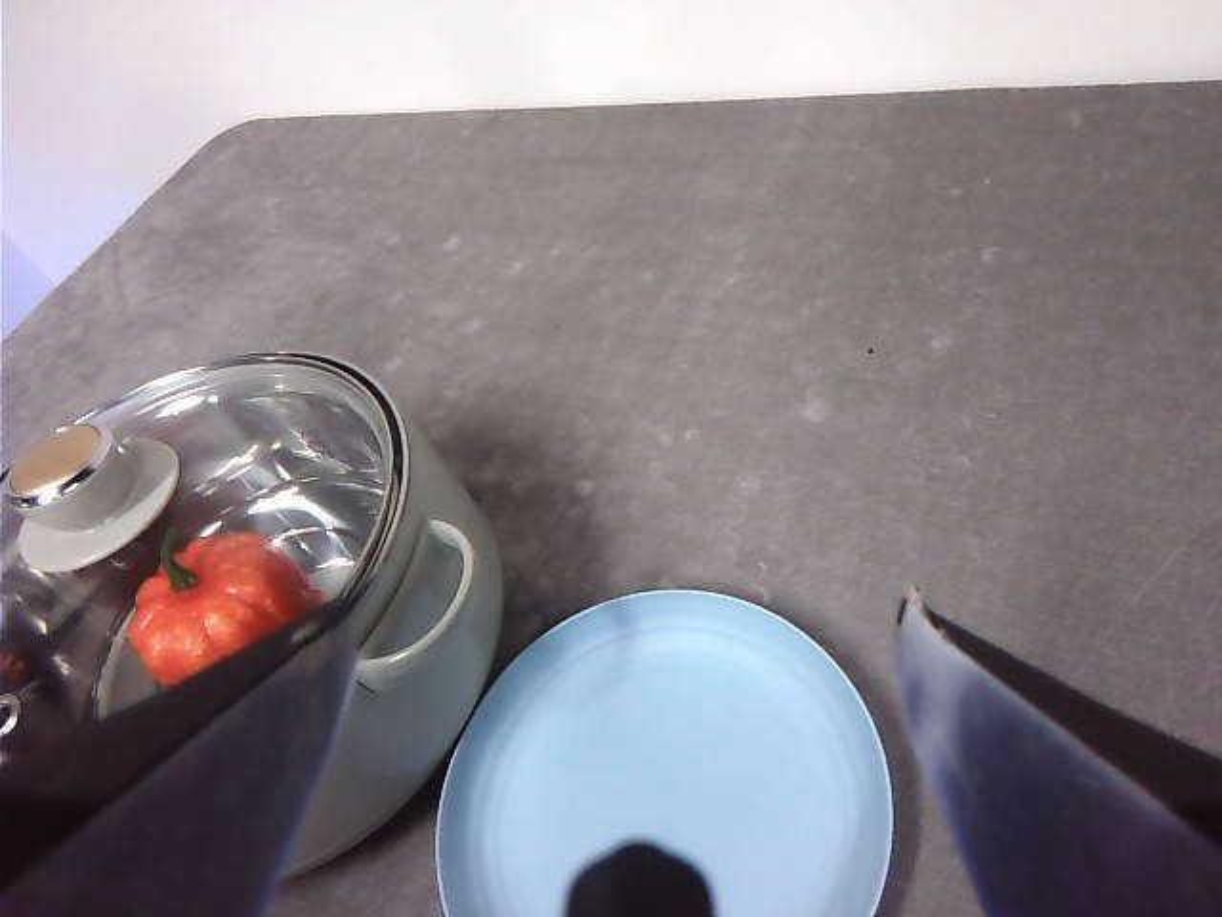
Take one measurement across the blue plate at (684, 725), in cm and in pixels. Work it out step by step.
True span ≈ 19.8 cm
Opposite edges: (455, 753), (883, 753)
Span in pixels = 883 - 455 = 428 px
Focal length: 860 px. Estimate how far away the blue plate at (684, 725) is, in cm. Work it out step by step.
Depth = focal length * true span / span in pixels = 860 * 19.8 / 428 = 39.8 cm
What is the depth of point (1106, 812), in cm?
8.5
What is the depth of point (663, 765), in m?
0.41
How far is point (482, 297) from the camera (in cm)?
67.5
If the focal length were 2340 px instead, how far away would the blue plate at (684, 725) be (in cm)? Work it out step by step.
Depth = focal length * true span / span in pixels = 2340 * 19.8 / 428 = 108.3 cm
